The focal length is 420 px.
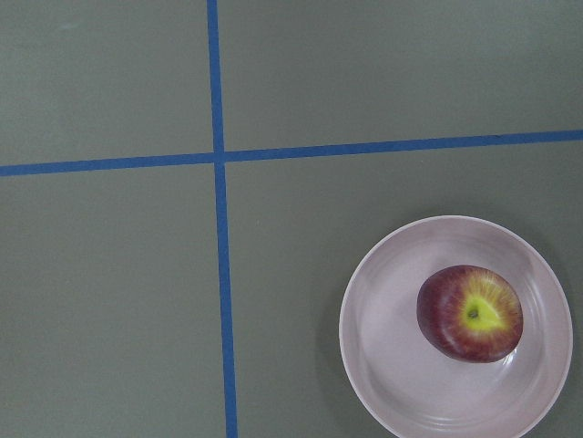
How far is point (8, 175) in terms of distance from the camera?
1.331 ft

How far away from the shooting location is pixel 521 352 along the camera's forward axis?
380 millimetres

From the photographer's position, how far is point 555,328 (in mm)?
371

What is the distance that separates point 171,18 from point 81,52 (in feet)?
0.313

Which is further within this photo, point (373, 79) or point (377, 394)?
point (373, 79)

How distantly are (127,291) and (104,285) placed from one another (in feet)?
0.073

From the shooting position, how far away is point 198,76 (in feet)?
1.363

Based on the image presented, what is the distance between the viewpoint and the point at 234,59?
16.42 inches

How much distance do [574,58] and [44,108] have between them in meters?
0.524

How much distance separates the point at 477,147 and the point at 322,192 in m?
0.155

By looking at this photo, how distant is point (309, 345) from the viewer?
38.8 cm

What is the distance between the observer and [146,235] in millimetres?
399

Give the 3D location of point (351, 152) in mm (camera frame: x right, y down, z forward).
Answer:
(57, -65, 407)

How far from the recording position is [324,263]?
15.59 inches

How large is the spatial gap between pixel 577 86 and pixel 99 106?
1.534ft

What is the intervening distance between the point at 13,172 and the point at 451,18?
0.454m

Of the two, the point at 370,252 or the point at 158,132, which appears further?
the point at 158,132

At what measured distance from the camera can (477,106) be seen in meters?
0.411

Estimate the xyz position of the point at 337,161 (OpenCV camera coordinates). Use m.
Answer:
(0.044, -0.056, 0.406)

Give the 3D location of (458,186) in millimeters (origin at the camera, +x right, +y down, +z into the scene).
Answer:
(159, -33, 403)
